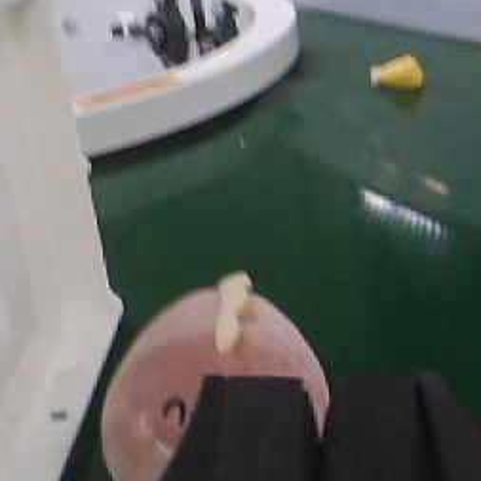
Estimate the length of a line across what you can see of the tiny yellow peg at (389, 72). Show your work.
True size ≈ 4.7 cm
Opposite edges: (369, 72), (423, 72)
Size in the image = 423 - 369 = 54 px
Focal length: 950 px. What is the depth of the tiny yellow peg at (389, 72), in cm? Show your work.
Distance = focal length * true size / size in the image = 950 * 4.7 / 54 = 82.7 cm
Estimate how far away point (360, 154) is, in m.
0.675
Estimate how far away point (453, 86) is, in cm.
78.4
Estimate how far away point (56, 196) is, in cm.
43.6
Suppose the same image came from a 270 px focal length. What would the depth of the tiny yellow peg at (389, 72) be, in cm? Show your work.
Distance = focal length * true size / size in the image = 270 * 4.7 / 54 = 23.5 cm
